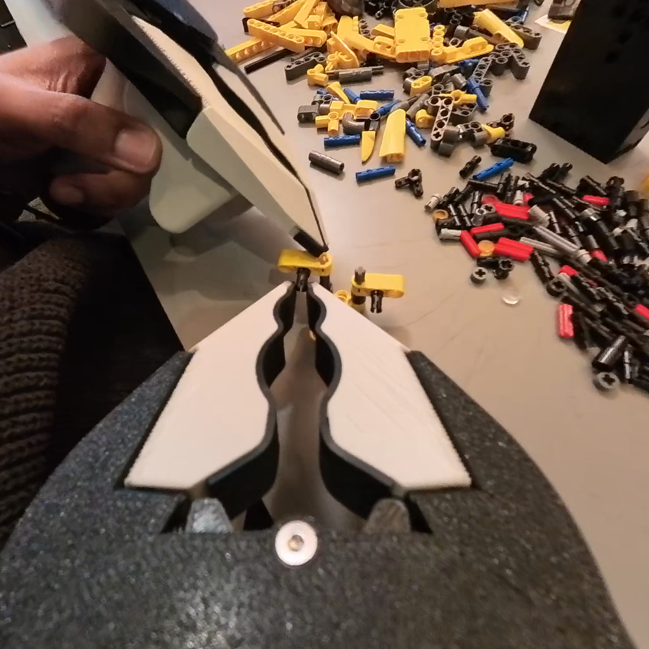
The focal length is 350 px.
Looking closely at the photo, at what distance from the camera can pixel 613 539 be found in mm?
130

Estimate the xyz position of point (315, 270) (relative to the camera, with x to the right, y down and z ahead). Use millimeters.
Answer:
(-5, -24, 156)

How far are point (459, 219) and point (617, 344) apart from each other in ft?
0.296

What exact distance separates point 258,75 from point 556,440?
316mm

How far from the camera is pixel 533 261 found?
7.11 inches

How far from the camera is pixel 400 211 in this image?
0.205m

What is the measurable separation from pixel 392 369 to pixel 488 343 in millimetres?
94

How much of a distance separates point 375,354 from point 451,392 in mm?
21

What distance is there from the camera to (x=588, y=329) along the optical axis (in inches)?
6.30

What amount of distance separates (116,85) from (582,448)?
23.9 centimetres

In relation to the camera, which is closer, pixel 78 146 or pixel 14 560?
pixel 14 560

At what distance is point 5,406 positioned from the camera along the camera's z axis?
0.100m

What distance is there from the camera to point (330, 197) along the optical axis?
8.41 inches

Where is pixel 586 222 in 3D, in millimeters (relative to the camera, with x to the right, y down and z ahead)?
(132, -52, 185)

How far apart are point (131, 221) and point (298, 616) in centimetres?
23.5

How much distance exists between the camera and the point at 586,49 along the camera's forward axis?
7.28 inches

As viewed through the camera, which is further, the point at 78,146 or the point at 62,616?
the point at 78,146

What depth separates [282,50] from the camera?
0.285 meters

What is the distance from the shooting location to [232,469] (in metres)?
0.066

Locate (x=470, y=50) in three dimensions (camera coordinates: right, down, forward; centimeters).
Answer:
(10.3, -19.5, 25.4)
